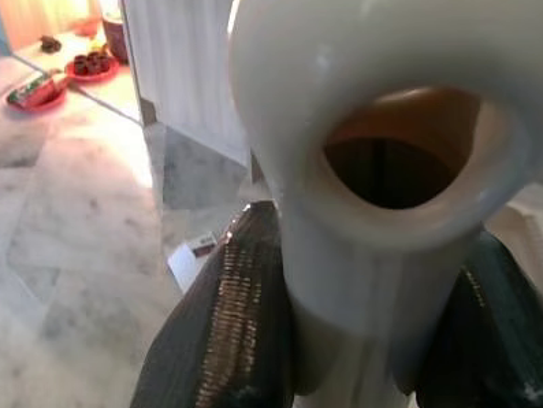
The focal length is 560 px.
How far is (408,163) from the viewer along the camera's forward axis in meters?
0.066

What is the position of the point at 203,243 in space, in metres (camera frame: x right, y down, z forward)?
(-0.137, 0.078, 1.139)

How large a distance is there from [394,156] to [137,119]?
152.1 centimetres

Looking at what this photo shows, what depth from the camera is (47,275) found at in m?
1.117

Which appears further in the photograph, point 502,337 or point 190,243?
point 190,243

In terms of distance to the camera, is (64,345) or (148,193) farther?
(148,193)

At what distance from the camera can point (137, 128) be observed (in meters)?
1.498

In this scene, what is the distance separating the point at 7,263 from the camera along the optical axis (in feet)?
3.742

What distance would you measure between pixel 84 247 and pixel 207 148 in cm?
40.6

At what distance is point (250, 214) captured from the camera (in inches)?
3.39

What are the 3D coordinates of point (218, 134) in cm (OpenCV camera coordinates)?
(-12.5, -16.4, 132.5)

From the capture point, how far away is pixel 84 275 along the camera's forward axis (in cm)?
111.5

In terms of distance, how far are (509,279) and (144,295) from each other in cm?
105.7

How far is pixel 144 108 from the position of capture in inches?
57.67

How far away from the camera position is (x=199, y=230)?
1202 millimetres

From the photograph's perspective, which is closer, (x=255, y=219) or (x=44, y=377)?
(x=255, y=219)

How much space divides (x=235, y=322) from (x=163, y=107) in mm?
1399
